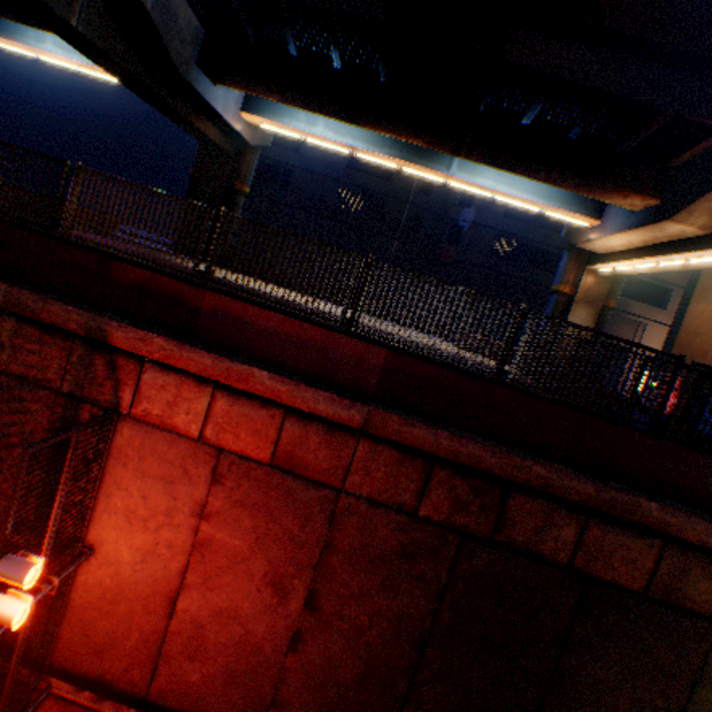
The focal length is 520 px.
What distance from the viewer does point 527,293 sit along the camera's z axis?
39911mm

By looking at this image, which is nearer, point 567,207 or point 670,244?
point 670,244

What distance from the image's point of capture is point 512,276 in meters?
39.3

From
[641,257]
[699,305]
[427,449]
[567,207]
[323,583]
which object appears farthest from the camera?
[699,305]

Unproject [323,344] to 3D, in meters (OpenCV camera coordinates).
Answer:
(-0.51, -0.19, 8.15)

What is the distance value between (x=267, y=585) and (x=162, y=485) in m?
2.35

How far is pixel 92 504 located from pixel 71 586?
1.52 meters

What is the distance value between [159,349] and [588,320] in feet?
84.8

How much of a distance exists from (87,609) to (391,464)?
573 centimetres

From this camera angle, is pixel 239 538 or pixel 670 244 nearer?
pixel 239 538

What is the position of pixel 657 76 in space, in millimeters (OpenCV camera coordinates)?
(8675, -8043, 14535)

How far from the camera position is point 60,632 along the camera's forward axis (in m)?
8.95

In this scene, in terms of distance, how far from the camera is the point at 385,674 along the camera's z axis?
8.56m

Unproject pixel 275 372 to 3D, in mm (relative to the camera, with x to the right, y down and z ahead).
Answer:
(-1251, 238, 8006)

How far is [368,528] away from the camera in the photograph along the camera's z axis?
828 centimetres

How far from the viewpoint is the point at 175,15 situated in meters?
16.6

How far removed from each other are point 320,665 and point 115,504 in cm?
426

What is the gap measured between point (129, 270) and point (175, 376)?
6.17 feet

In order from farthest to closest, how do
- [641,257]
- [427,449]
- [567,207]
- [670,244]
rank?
[567,207]
[641,257]
[670,244]
[427,449]

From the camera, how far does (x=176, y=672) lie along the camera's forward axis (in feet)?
29.1

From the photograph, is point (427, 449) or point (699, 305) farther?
point (699, 305)

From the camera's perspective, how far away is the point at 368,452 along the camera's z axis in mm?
8095

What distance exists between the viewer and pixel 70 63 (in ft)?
83.2
